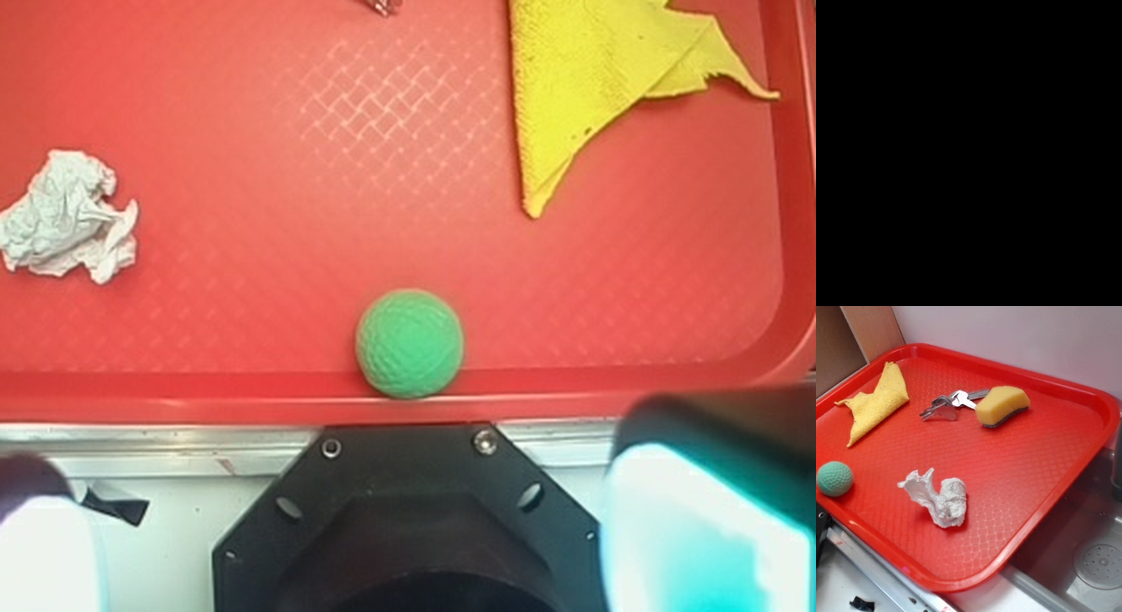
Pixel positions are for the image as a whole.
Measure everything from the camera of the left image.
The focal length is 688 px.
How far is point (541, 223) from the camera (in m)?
0.322
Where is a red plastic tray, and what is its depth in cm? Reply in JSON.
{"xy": [349, 376], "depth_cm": 30.7}
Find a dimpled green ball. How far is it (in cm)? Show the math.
Pixel: (409, 341)
Opposite edges: (410, 291), (410, 397)
Size in pixels = 397 - 291 = 106 px
Real size: about 4.4 cm
Distance from the camera = focal length * real size / size in pixels = 688 * 4.4 / 106 = 28.6 cm
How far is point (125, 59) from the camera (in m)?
0.324
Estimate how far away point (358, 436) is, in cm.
29.0
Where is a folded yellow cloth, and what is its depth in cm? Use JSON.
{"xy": [611, 23], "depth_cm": 32.1}
